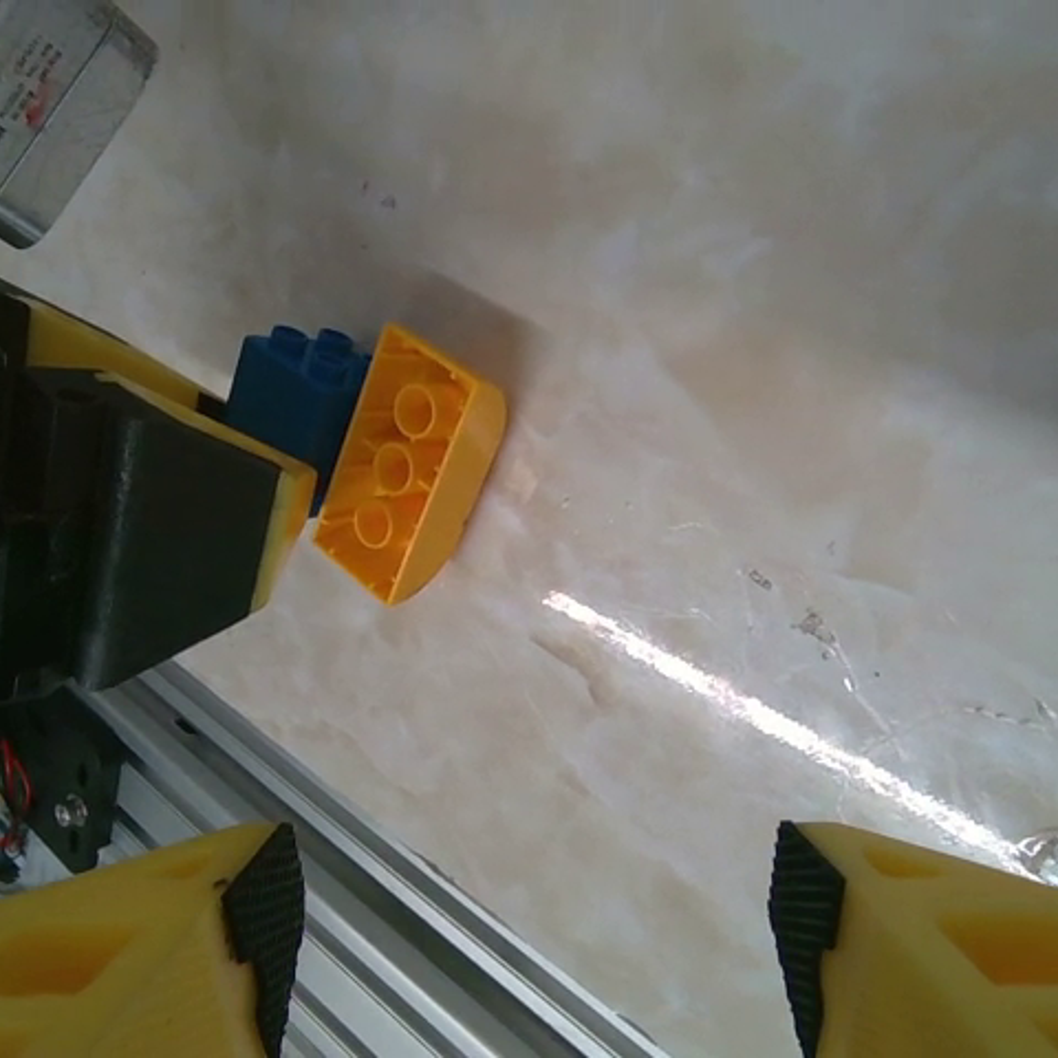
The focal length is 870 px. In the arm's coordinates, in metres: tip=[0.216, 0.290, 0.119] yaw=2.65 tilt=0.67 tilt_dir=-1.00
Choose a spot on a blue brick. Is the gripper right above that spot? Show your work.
Blue brick: pixel (296, 386)
Spot straight below the gripper: (830, 642)
Gap right in the image ~ -0.122 m
Gap up in the image ~ 0.055 m
Image right, in the arm's axes = (cos(yaw), sin(yaw)) = (cos(2.65), sin(2.65)) = (-0.882, 0.472)
Image up, in the arm's axes = (-sin(yaw), cos(yaw)) = (-0.472, -0.882)
Move = gap right * image right + gap up * image up = -0.122 * (-0.882, 0.472) + 0.055 * (-0.472, -0.882) = (0.082, -0.106) m
Goal = tip + move = (0.216, 0.290) + (0.082, -0.106) = (0.298, 0.184) m
Distance to move = sqrt(0.082**2 + (-0.106)**2) = 0.134 m
Lined up (within 0.02 m)? 0.134 >= 0.02, so no
